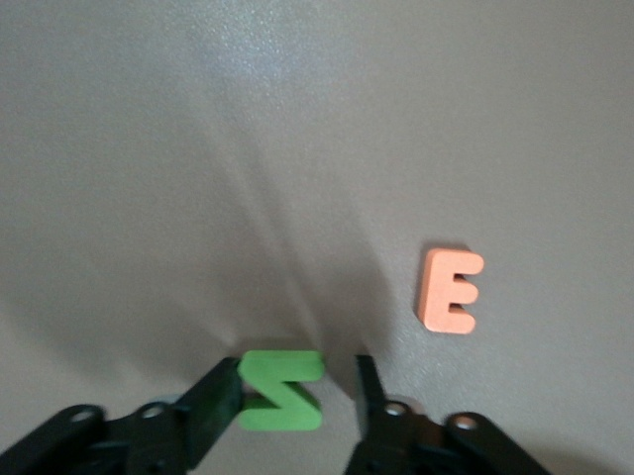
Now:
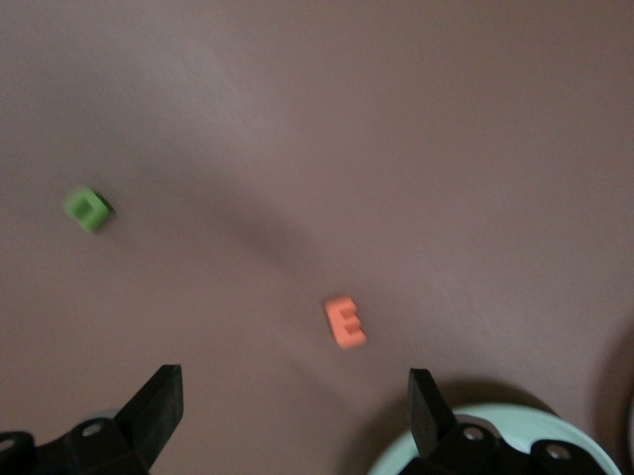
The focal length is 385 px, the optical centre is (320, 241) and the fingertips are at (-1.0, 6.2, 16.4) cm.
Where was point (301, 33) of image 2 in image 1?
out of view
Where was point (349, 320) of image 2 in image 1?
[461, 289]
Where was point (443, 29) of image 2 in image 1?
out of view
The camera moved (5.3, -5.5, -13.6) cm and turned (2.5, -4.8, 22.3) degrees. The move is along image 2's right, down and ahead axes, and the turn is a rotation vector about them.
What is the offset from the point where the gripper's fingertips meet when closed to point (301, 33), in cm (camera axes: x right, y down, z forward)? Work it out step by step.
Match in image 1: out of view, so can't triangulate
Depth by eye: about 26.7 cm
Right of the camera: about -1.3 cm
Down from the camera: about -14.6 cm
From the fingertips = (right, down, depth) - fingertips = (-1.3, -14.6, 26.7) - (-1.0, 6.2, 16.4) = (-0.3, -20.8, 10.3) cm
Between the fingers? no
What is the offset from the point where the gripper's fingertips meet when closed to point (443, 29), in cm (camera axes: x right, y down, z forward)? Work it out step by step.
Match in image 1: out of view, so can't triangulate
Depth by eye: about 26.8 cm
Right of the camera: about 8.7 cm
Down from the camera: about -15.0 cm
From the fingertips = (right, down, depth) - fingertips = (8.7, -15.0, 26.8) - (-1.0, 6.2, 16.4) = (9.7, -21.2, 10.4) cm
Between the fingers? no
